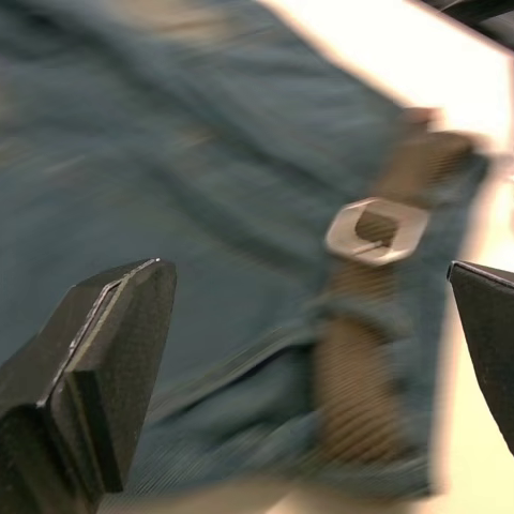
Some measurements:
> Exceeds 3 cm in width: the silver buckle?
yep
